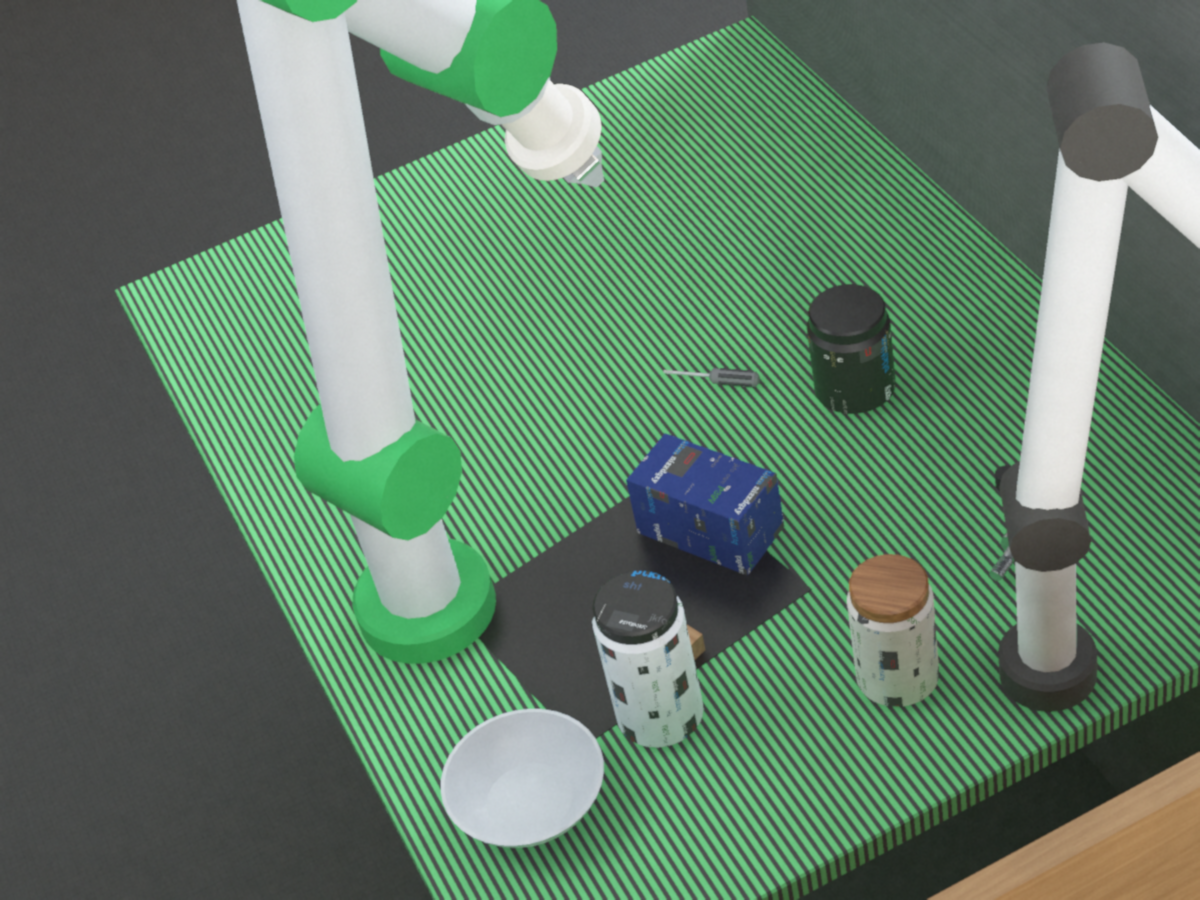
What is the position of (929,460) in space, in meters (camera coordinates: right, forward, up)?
(0.303, 1.935, -0.010)

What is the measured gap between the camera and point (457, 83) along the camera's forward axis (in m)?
1.622

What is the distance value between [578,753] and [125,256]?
79.88 inches

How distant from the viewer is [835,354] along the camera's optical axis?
6.345ft

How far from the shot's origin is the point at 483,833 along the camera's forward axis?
170.3 cm

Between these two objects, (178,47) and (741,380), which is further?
(178,47)

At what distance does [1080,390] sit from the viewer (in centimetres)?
148.1

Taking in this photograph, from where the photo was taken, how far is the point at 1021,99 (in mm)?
1956

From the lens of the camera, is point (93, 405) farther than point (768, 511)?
Yes

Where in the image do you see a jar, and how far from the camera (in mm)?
(647, 658), 1666 mm

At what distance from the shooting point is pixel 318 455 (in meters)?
1.744

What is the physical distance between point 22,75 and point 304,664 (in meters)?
1.668

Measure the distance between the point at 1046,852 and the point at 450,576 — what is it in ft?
2.478

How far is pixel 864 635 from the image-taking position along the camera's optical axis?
1.688 m

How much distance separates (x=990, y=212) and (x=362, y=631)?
0.766 metres

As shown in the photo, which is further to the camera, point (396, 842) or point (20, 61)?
point (20, 61)

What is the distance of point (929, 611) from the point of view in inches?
66.09

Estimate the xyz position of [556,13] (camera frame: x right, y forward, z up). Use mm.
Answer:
(-79, 3827, 793)
